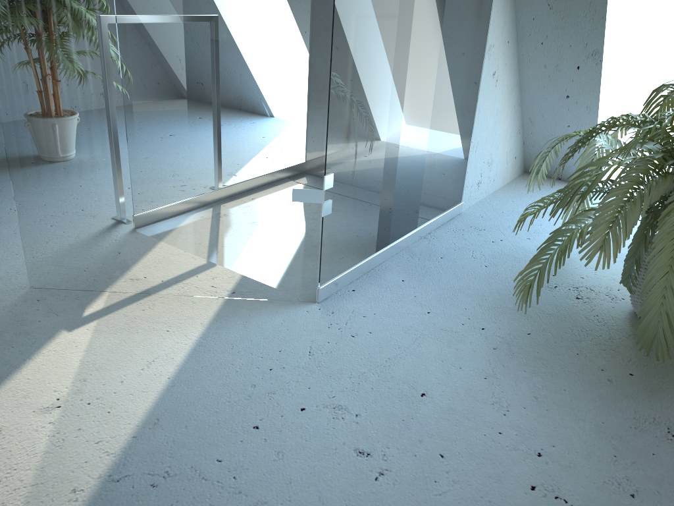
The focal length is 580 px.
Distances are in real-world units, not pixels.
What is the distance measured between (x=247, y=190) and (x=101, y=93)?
1.71 feet

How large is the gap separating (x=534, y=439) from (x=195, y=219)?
122 centimetres

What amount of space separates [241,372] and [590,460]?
0.94m

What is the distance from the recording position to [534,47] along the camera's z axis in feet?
9.65

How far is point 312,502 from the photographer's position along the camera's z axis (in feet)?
4.17

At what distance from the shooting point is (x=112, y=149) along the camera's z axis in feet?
6.02

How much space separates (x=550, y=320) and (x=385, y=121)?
915 millimetres

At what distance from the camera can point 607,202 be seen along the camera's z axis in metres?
1.73

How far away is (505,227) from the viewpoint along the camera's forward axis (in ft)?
9.33

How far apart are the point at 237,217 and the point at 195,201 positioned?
0.47ft

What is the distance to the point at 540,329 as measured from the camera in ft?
6.53

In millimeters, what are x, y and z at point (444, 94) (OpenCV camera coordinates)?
(450, -661, 2438)

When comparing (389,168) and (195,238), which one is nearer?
(195,238)

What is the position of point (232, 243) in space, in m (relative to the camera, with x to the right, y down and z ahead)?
(-0.35, -0.03, 1.97)

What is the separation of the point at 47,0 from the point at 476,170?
2.08 metres

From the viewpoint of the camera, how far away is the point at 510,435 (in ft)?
4.93

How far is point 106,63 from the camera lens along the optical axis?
5.66ft

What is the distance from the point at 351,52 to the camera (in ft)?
5.90

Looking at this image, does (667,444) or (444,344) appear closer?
(667,444)

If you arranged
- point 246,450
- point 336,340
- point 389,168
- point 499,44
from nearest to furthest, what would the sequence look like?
1. point 246,450
2. point 336,340
3. point 389,168
4. point 499,44

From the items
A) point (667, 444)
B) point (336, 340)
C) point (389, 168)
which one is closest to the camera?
point (667, 444)

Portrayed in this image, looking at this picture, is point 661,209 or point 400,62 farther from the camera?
point 400,62

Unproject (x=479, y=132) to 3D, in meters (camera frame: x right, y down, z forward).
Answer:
(0.71, -0.60, 2.89)
